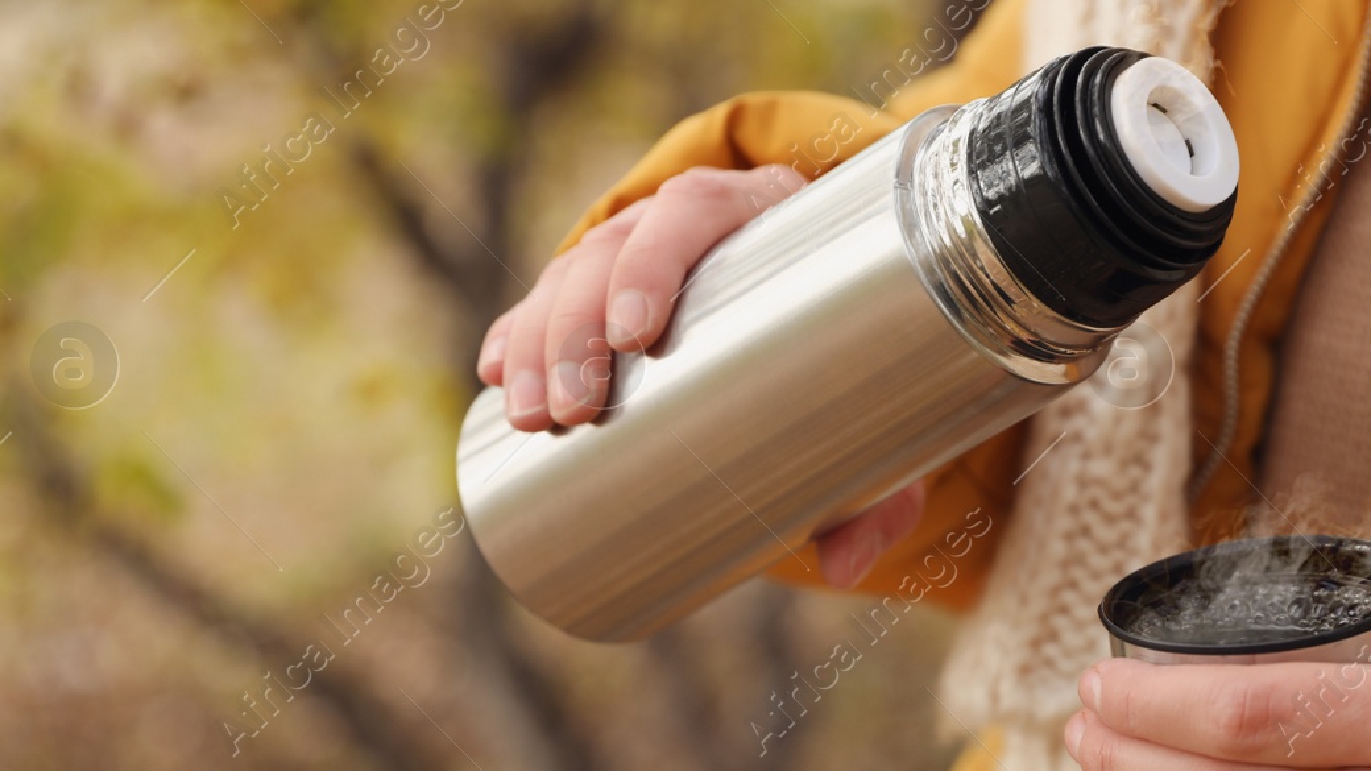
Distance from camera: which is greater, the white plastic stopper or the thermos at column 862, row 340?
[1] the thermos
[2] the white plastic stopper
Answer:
1
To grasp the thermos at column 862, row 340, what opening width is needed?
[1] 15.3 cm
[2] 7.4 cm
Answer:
2
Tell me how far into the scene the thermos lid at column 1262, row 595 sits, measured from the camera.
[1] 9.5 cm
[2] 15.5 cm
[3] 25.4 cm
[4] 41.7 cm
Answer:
4
